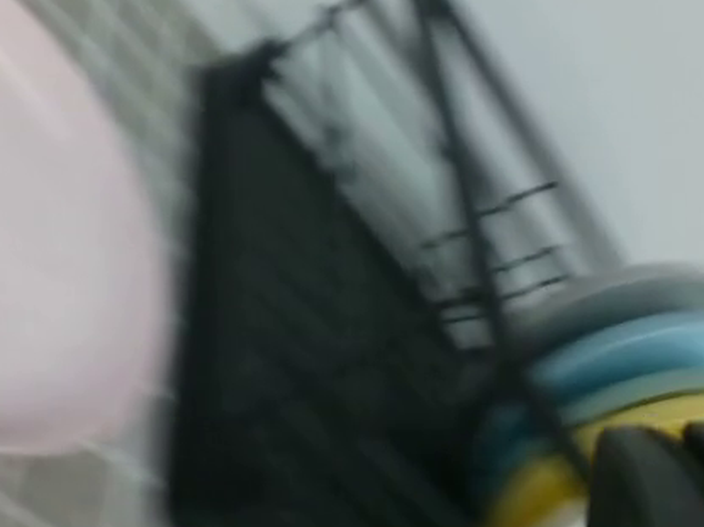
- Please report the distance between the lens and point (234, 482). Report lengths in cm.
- 35.2 centimeters
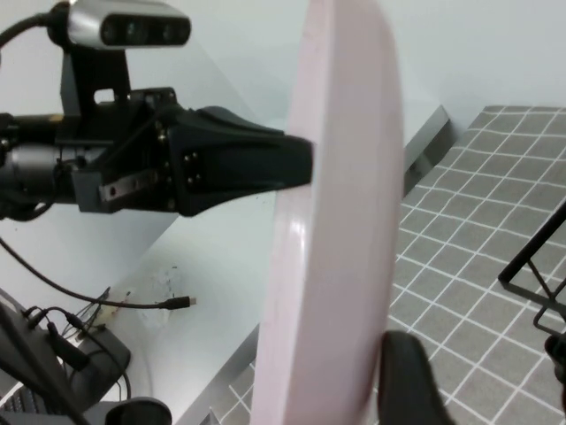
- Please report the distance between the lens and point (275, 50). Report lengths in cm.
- 114.5 centimeters
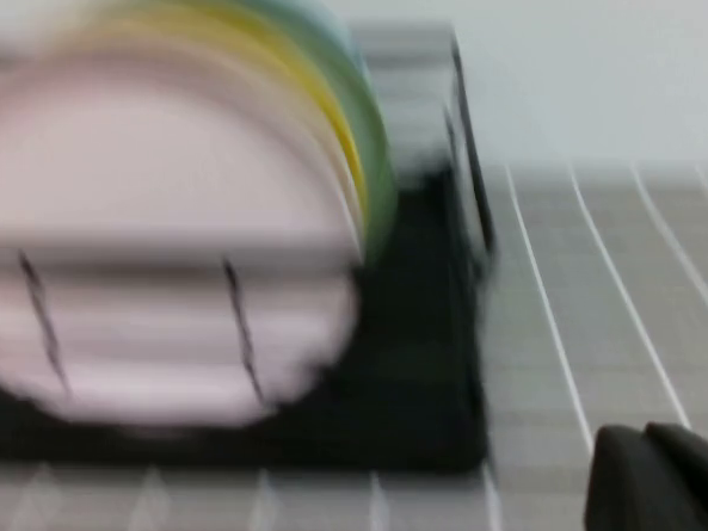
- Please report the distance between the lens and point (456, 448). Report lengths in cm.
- 31.5 centimeters
